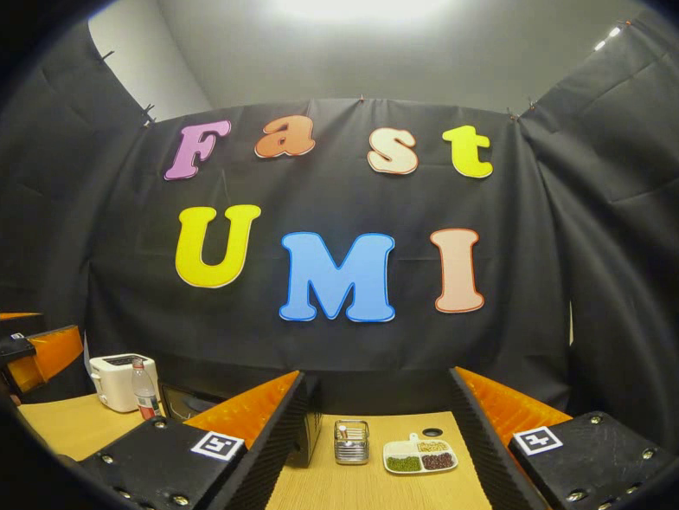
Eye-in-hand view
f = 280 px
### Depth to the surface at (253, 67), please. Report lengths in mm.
1566

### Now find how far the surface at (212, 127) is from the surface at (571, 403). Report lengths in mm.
1841

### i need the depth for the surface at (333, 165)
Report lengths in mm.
931

